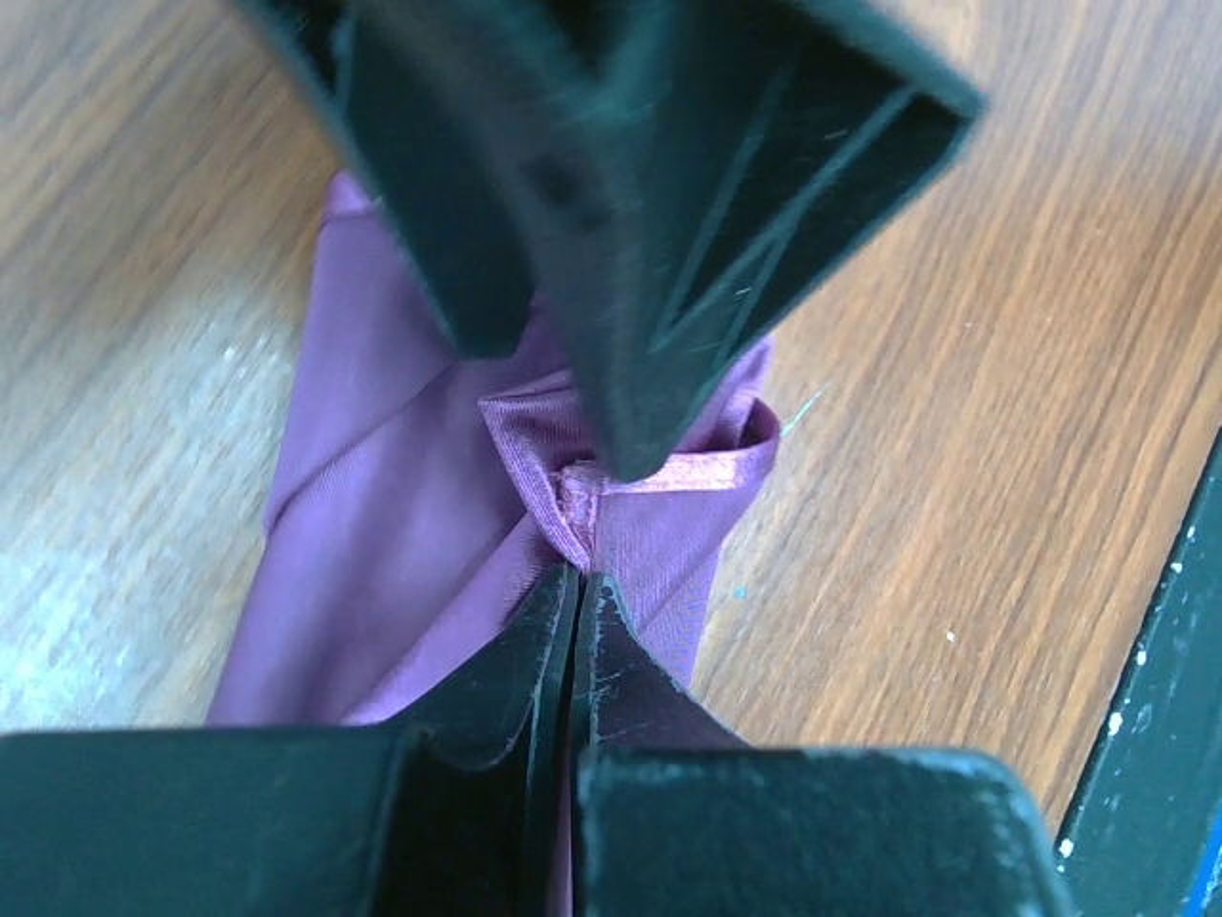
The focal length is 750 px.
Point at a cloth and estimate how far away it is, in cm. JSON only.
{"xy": [440, 476], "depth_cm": 15.8}
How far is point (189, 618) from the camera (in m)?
0.14
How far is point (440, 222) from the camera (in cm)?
12.8
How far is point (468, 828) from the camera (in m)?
0.05
